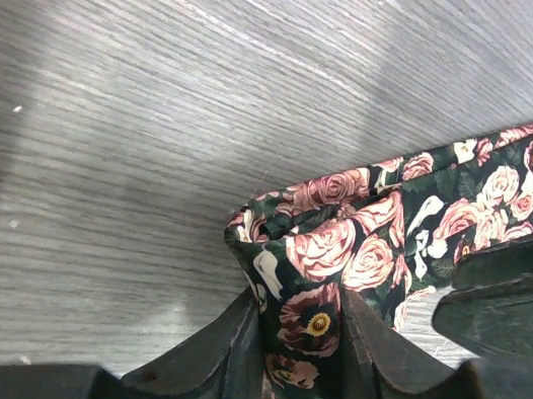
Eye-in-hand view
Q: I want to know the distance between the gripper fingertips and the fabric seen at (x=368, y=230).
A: 3.4 cm
